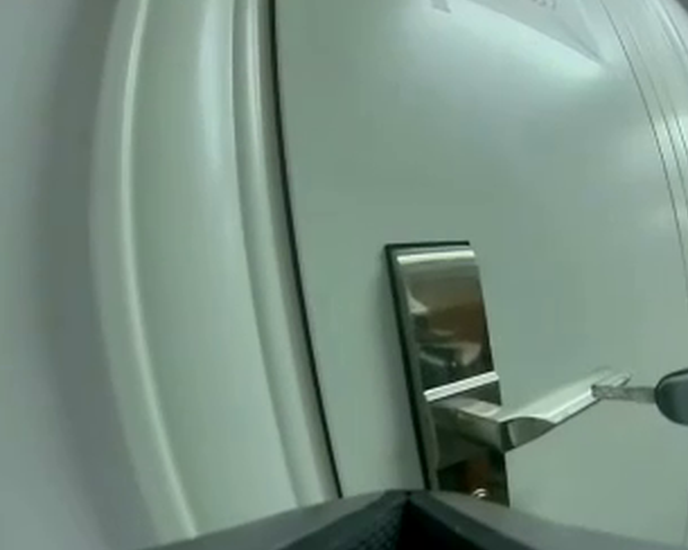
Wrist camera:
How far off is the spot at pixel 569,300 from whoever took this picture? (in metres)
About 0.265 metres.
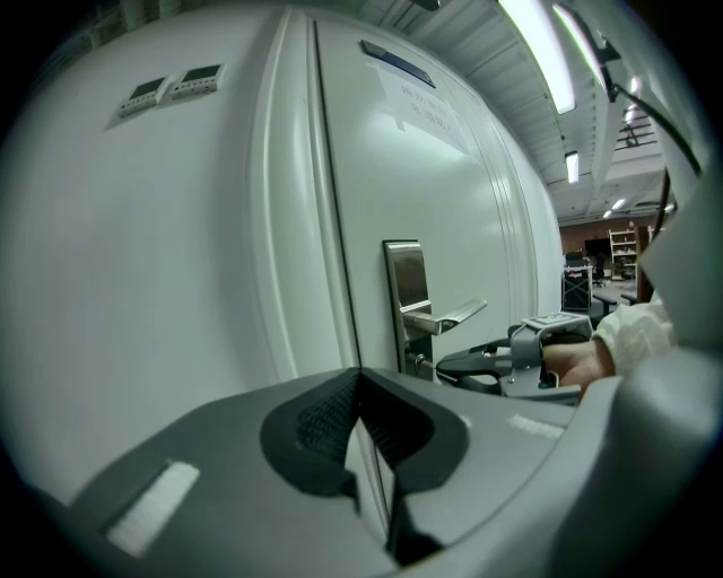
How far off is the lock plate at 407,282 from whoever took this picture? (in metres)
About 0.242 metres.
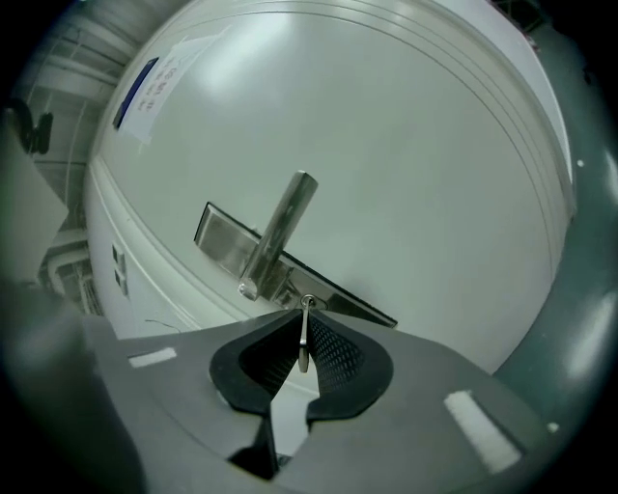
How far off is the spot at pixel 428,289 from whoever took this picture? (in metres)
About 0.164 metres.
